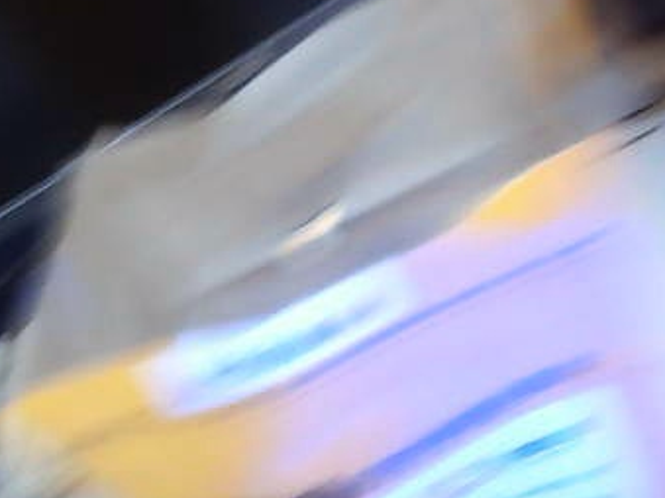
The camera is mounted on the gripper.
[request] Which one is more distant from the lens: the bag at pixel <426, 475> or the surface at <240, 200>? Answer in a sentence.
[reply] Of the bag at pixel <426, 475> and the surface at <240, 200>, the one sitting further away is the surface at <240, 200>.
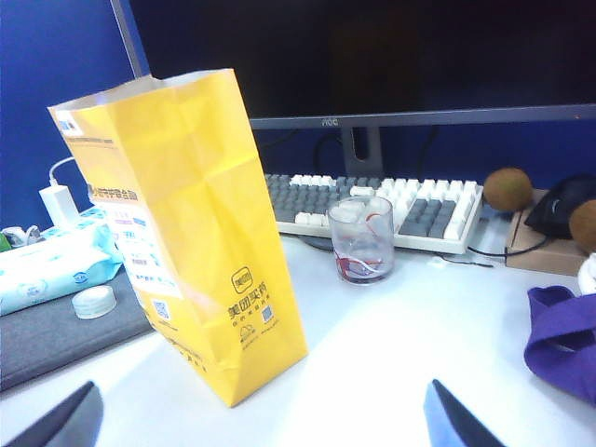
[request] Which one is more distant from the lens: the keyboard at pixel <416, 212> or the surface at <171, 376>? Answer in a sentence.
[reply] Of the keyboard at pixel <416, 212> and the surface at <171, 376>, the one sitting further away is the keyboard at pixel <416, 212>.
